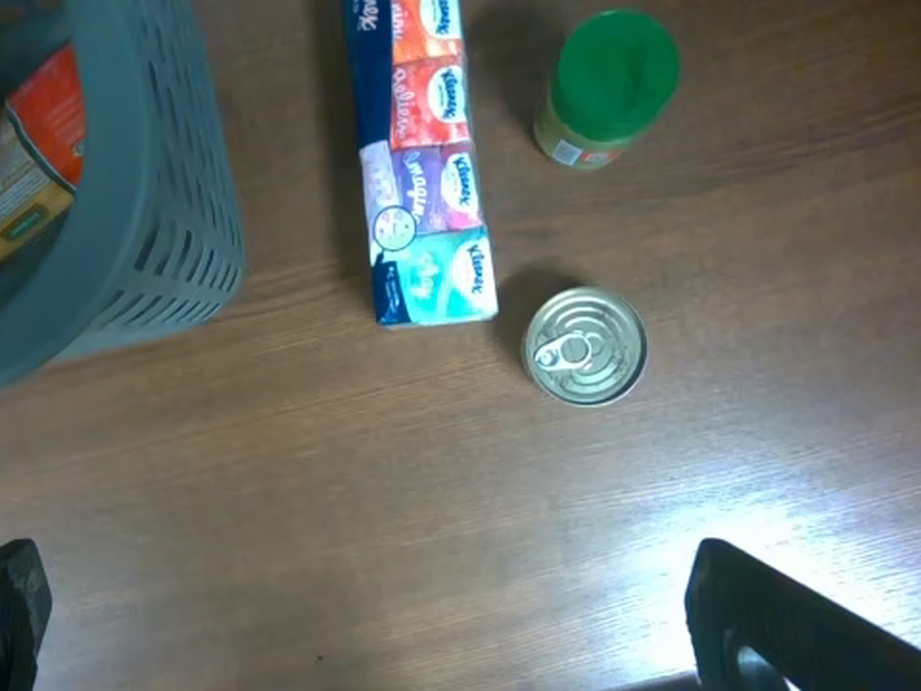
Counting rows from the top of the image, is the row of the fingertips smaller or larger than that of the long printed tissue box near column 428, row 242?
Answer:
larger
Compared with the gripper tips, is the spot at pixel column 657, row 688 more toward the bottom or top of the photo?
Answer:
bottom
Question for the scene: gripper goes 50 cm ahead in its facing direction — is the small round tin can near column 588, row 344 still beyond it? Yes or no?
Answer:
no
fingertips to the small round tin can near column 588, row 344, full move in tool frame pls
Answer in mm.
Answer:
136 mm to the right, then 93 mm down, then 287 mm forward
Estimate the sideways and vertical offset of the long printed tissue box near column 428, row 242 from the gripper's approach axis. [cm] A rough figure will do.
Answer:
3 cm to the right, then 3 cm down
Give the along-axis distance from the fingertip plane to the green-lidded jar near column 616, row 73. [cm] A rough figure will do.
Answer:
31 cm
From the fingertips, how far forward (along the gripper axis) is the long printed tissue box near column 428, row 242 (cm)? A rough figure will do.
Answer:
30 cm
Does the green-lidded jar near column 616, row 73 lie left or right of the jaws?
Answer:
right
